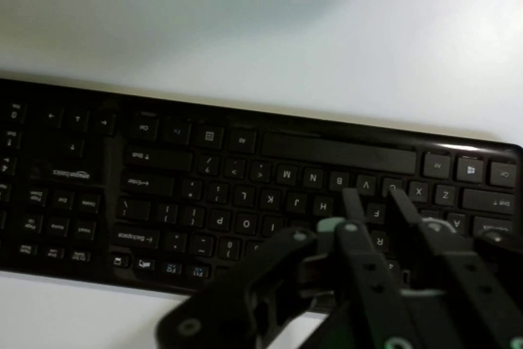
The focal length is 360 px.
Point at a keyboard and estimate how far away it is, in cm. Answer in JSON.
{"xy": [149, 185], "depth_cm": 25.6}
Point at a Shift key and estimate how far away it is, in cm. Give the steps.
Location: (489, 201)
Edge pixels: (462, 198), (514, 204)
Size in pixels = sqrt((514 - 462)**2 + (204 - 198)**2) = 52 px
Physical size ~ 3.6 cm
Distance = focal length * physical size / size in pixels = 360 * 3.6 / 52 = 24.9 cm
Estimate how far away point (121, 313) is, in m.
0.267
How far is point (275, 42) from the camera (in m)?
0.277
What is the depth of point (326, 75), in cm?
27.5
